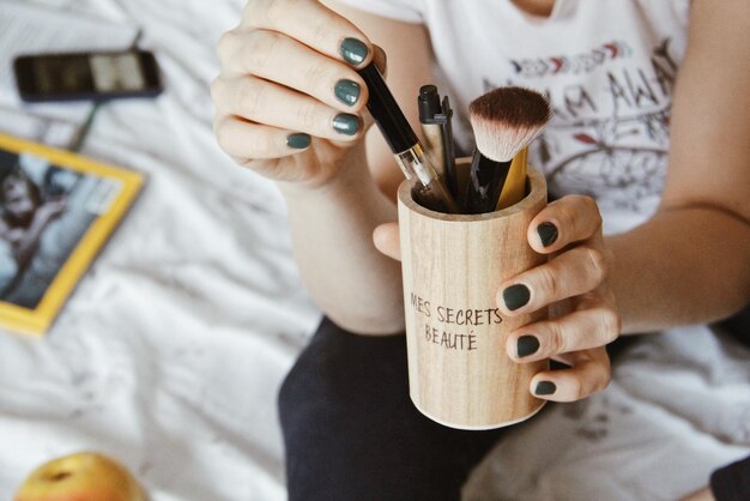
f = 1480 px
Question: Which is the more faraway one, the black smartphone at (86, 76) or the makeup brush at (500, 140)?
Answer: black smartphone

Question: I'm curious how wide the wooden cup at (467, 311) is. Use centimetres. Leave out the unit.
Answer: 6.6

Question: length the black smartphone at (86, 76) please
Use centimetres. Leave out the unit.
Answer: 13.2

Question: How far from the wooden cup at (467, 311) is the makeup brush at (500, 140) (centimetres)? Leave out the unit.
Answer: 9.0

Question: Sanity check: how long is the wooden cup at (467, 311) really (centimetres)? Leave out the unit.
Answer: 10.3

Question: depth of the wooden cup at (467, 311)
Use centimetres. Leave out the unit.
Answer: 71.3

